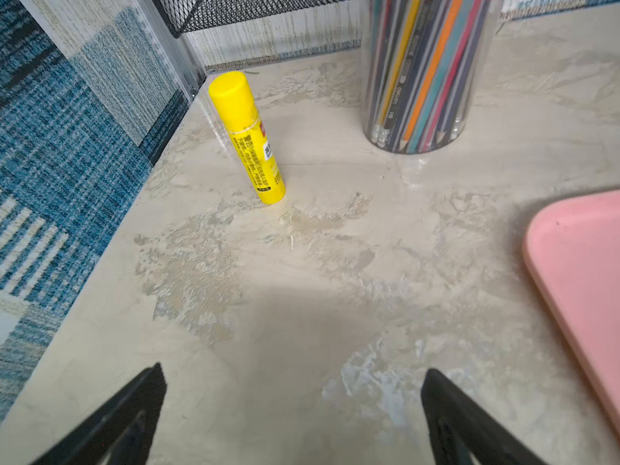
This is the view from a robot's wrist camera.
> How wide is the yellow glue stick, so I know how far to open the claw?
2.3 centimetres.
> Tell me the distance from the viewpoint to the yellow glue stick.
17.6 centimetres.
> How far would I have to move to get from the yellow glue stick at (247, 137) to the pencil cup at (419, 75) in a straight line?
11.7 centimetres.
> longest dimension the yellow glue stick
9.6 centimetres.
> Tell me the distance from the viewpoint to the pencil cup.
17.3 centimetres.
